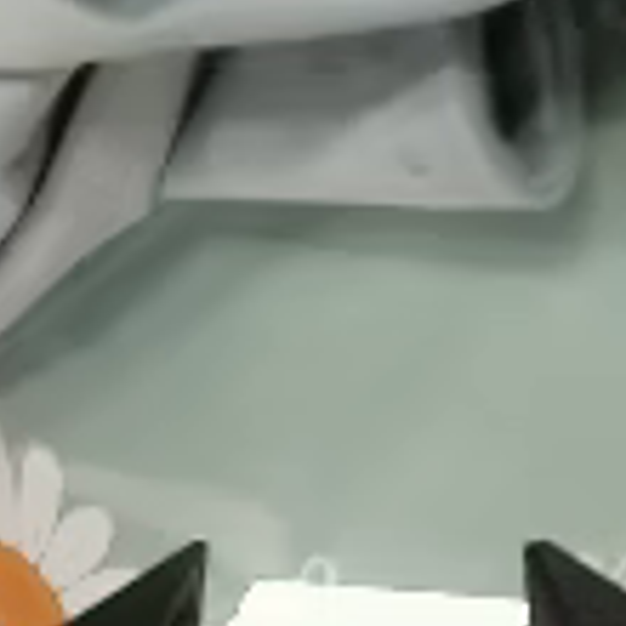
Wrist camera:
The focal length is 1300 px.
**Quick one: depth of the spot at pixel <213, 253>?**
27.4cm

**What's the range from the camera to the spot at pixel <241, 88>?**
24.9cm

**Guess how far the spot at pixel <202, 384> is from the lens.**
29.2cm

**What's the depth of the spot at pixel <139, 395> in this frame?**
30.8cm

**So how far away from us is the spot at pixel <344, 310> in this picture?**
25.6cm

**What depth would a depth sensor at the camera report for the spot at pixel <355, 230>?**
24.6cm

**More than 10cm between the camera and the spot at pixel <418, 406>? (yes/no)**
yes

